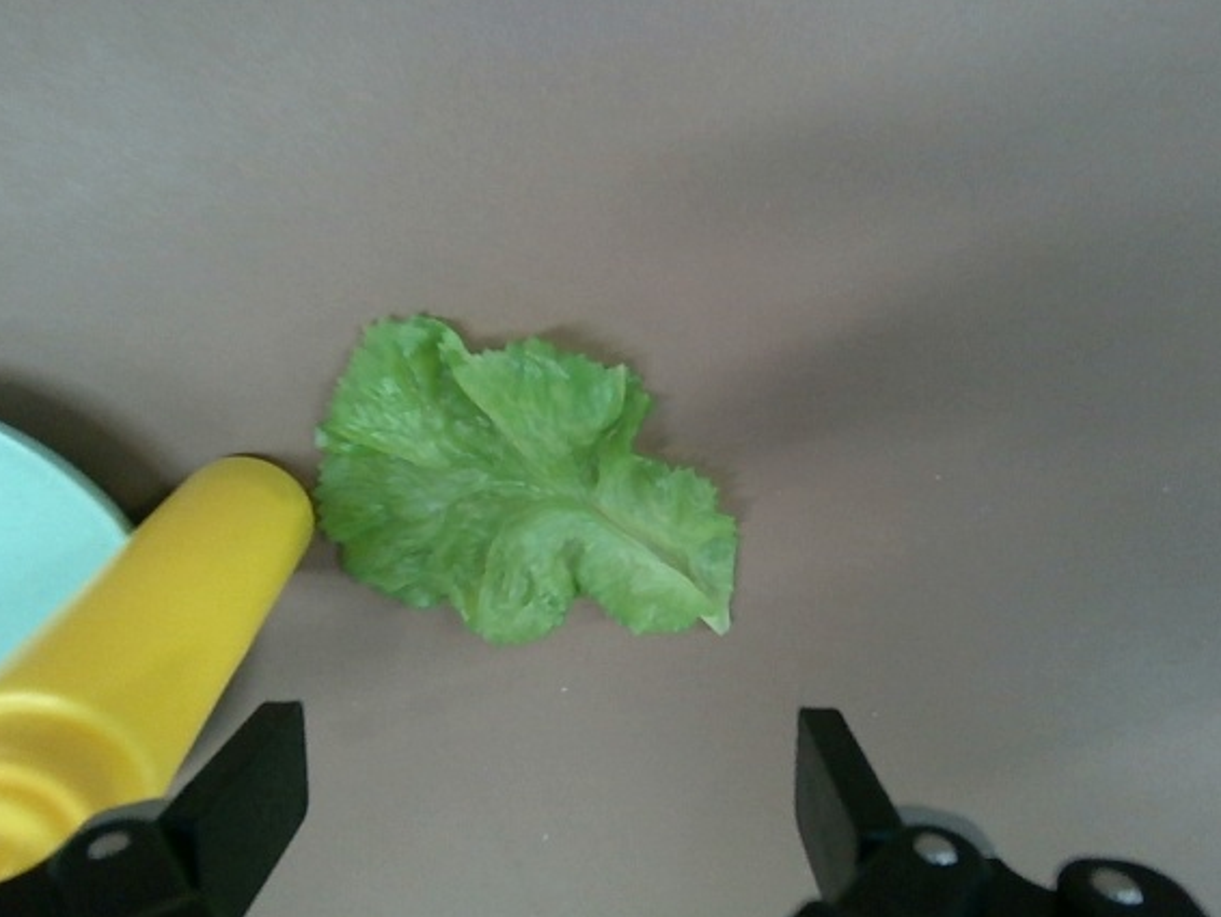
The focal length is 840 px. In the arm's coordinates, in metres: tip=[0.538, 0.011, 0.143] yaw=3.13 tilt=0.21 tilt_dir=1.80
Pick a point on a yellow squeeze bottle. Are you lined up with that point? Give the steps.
Yellow squeeze bottle: pixel (83, 730)
Going straight down, the gripper lands at: (559, 470)
Offset right in the picture: about -0.098 m
Offset up in the picture: about -0.004 m
Picture right, in the arm's axes = (cos(yaw), sin(yaw)) = (cos(3.13), sin(3.13)) = (-1.000, 0.012)
Picture up, in the arm's axes = (-sin(yaw), cos(yaw)) = (-0.012, -1.000)
Move = offset right * picture right + offset up * picture up = -0.098 * (-1.000, 0.012) + (-0.004) * (-0.012, -1.000) = (0.098, 0.003) m
Target = tip + move = (0.538, 0.011) + (0.098, 0.003) = (0.636, 0.014) m
Length of the move = sqrt(0.098^2 + 0.003^2) = 0.098 m
Lined up (within 0.02 m)? 0.098 >= 0.02, so no
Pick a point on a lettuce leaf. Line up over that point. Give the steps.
Lettuce leaf: pixel (486, 488)
Going straight down, the gripper lands at: (559, 470)
Offset right in the picture: about -0.026 m
Offset up in the picture: about -0.007 m
Picture right, in the arm's axes = (cos(yaw), sin(yaw)) = (cos(3.13), sin(3.13)) = (-1.000, 0.012)
Picture up, in the arm's axes = (-sin(yaw), cos(yaw)) = (-0.012, -1.000)
Move = offset right * picture right + offset up * picture up = -0.026 * (-1.000, 0.012) + (-0.007) * (-0.012, -1.000) = (0.026, 0.007) m
Target = tip + move = (0.538, 0.011) + (0.026, 0.007) = (0.564, 0.018) m
Length of the move = sqrt(0.026^2 + 0.007^2) = 0.027 m
Lined up before moving (within 0.02 m)? 0.027 >= 0.02, so no
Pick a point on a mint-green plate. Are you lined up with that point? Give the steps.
Mint-green plate: pixel (16, 527)
Going straight down, the gripper lands at: (559, 470)
Offset right in the picture: about -0.194 m
Offset up in the picture: about -0.018 m
Picture right, in the arm's axes = (cos(yaw), sin(yaw)) = (cos(3.13), sin(3.13)) = (-1.000, 0.012)
Picture up, in the arm's axes = (-sin(yaw), cos(yaw)) = (-0.012, -1.000)
Move = offset right * picture right + offset up * picture up = -0.194 * (-1.000, 0.012) + (-0.018) * (-0.012, -1.000) = (0.194, 0.016) m
Target = tip + move = (0.538, 0.011) + (0.194, 0.016) = (0.732, 0.027) m
Length of the move = sqrt(0.194^2 + 0.016^2) = 0.195 m
Lined up (within 0.02 m)? 0.195 >= 0.02, so no
